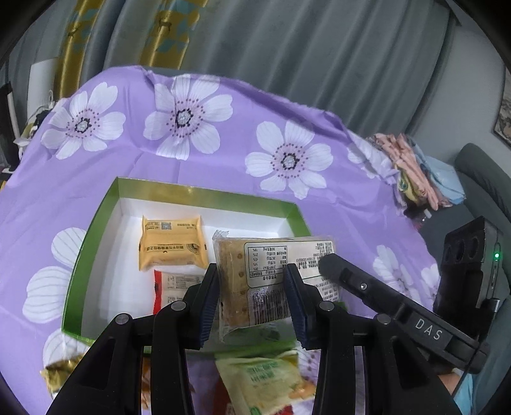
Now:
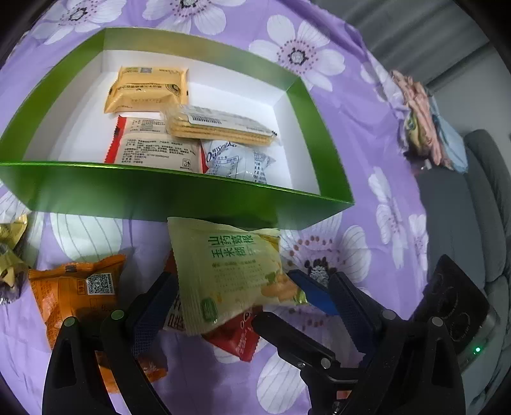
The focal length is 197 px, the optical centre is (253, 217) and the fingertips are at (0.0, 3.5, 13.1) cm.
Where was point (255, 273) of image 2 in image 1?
[283, 386]
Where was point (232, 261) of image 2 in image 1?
[266, 382]
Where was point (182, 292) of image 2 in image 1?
[235, 407]
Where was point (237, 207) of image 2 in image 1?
[263, 349]
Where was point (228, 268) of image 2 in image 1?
[264, 387]
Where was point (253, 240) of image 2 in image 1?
[278, 364]
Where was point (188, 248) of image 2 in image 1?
[234, 378]
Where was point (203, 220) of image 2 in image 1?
[241, 357]
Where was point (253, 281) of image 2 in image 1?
[282, 392]
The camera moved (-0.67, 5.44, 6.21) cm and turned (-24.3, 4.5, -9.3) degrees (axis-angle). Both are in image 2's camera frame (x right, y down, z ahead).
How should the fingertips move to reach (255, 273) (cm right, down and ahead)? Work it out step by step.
Match in image 1: (283, 386)
Lens distortion: too large to triangulate
Depth: about 12.1 cm
Right of the camera = (x - centre x) * depth / focal length = (255 - 253) * 12.1 / 197 = 0.1 cm
Down from the camera = (y - centre y) * depth / focal length = (273 - 217) * 12.1 / 197 = 3.4 cm
Offset = (right, down, depth) - fingertips = (0.1, 3.4, 12.1) - (0.0, 3.5, 13.1) = (0.1, -0.1, -1.0) cm
Would closing now pinch that exact spot? yes
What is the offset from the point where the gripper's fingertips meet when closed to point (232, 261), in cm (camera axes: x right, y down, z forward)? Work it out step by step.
Match in image 1: (266, 382)
Lens distortion: too large to triangulate
Depth: about 12.4 cm
Right of the camera = (x - centre x) * depth / focal length = (232 - 253) * 12.4 / 197 = -1.3 cm
Down from the camera = (y - centre y) * depth / focal length = (261 - 217) * 12.4 / 197 = 2.8 cm
Offset = (right, down, depth) - fingertips = (-1.3, 2.8, 12.4) - (0.0, 3.5, 13.1) = (-1.3, -0.7, -0.7) cm
Would closing now pinch that exact spot? yes
